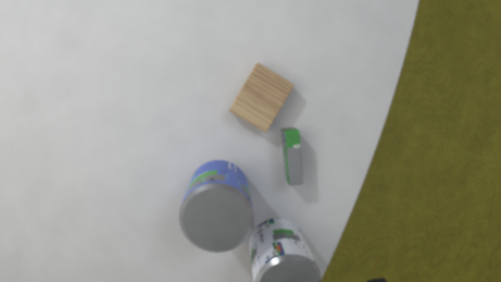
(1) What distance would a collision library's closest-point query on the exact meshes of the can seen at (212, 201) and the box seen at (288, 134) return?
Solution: 5 centimeters
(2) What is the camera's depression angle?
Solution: 80°
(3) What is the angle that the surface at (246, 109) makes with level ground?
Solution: 0°
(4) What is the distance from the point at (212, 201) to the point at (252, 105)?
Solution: 13 centimeters
